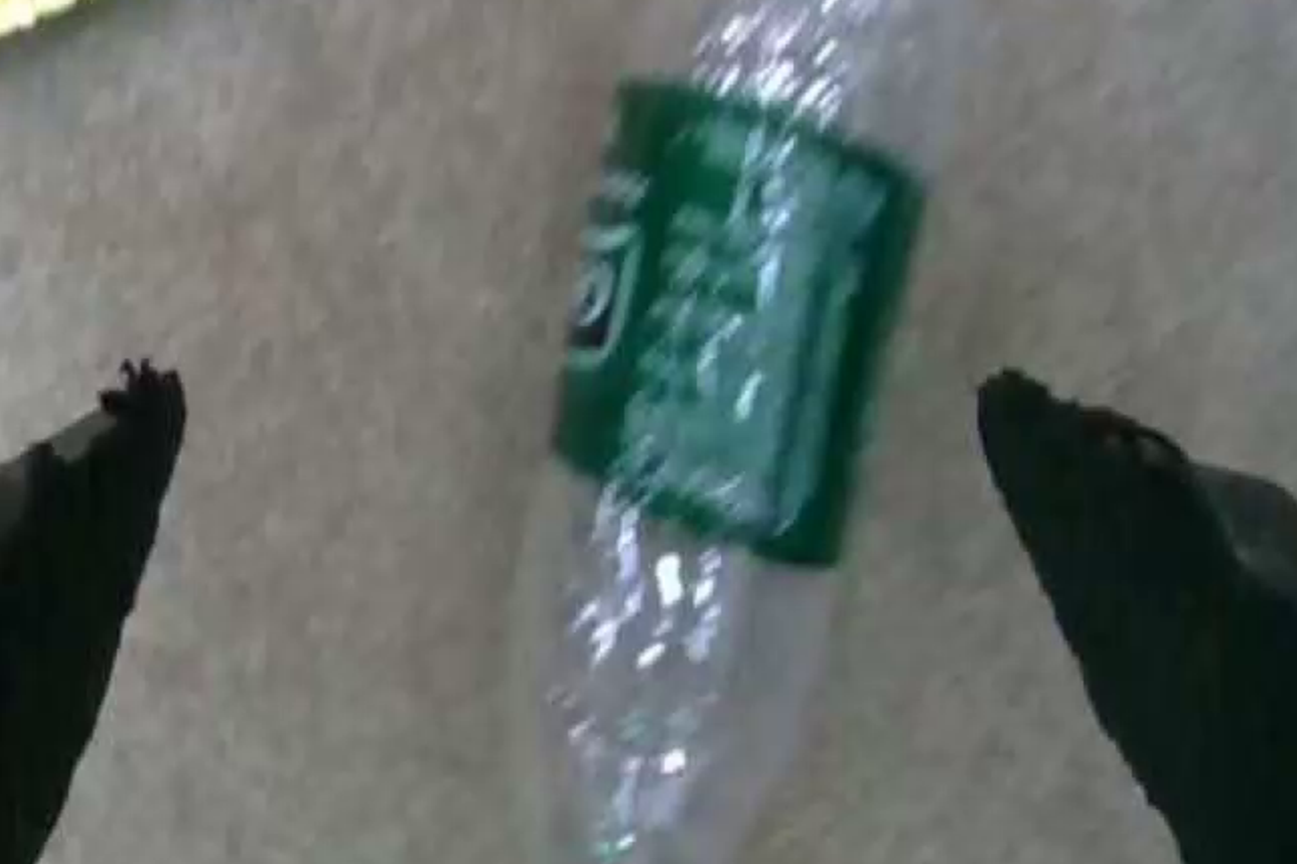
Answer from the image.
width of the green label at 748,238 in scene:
2 inches
